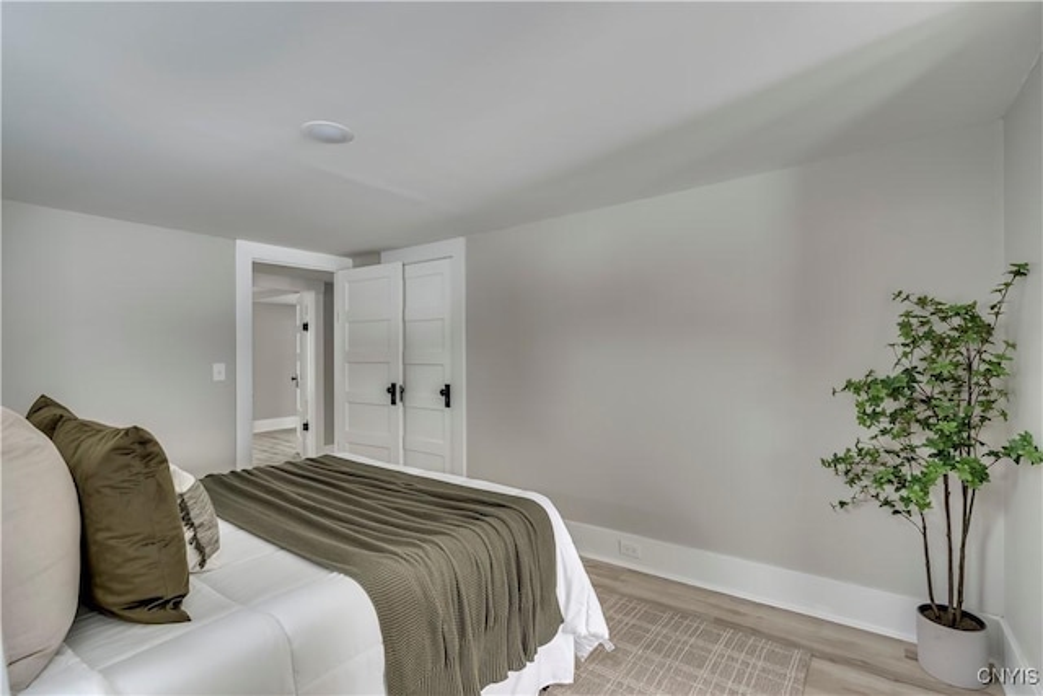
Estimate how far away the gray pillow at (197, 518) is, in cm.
146.2
